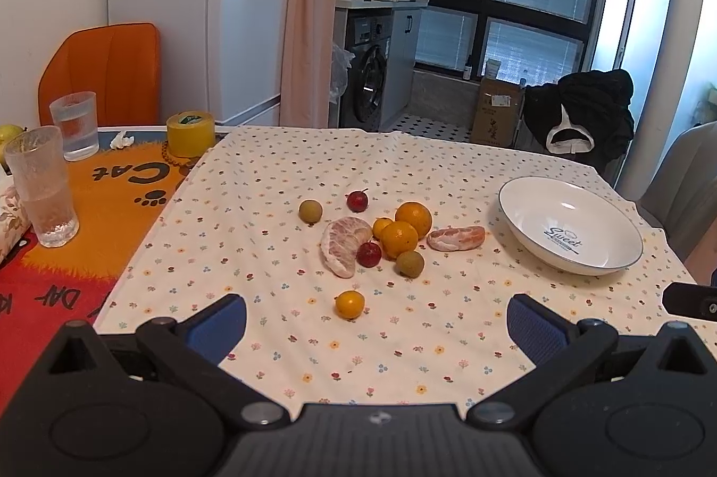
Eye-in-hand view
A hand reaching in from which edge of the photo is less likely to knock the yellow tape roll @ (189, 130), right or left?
right

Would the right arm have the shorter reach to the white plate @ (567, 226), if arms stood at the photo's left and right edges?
yes

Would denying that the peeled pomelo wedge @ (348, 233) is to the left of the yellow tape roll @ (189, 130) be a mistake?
no

